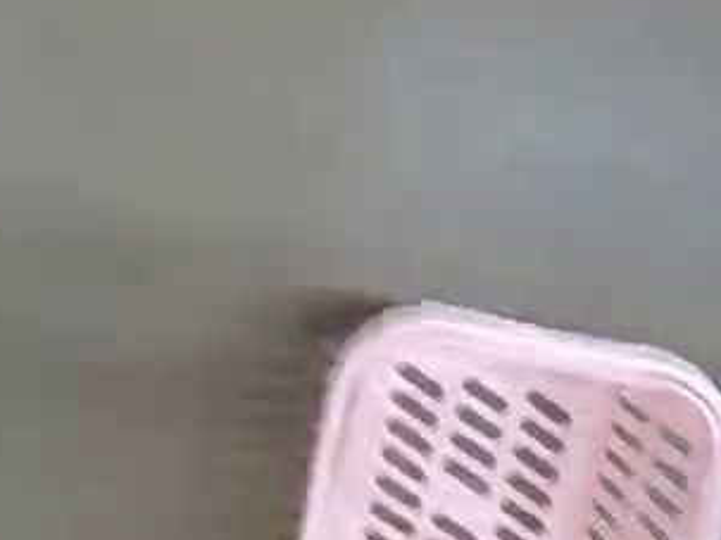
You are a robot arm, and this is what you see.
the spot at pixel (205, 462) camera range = 58.8 centimeters
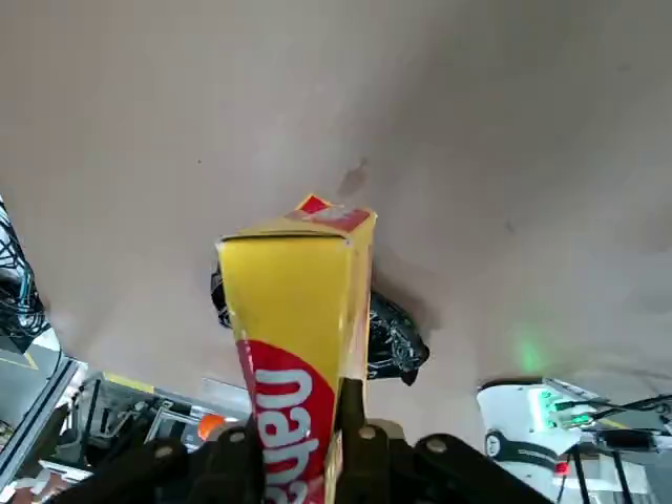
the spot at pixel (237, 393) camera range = 108.7 centimeters
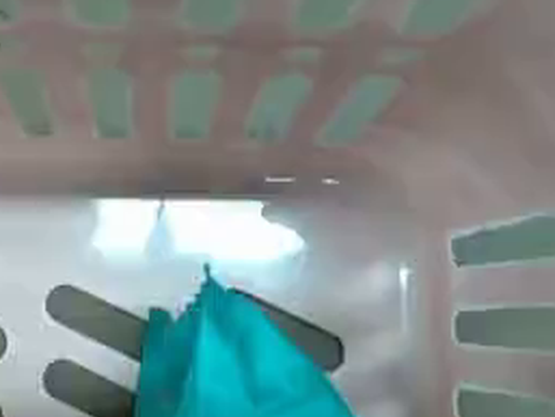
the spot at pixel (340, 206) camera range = 21.4 centimeters
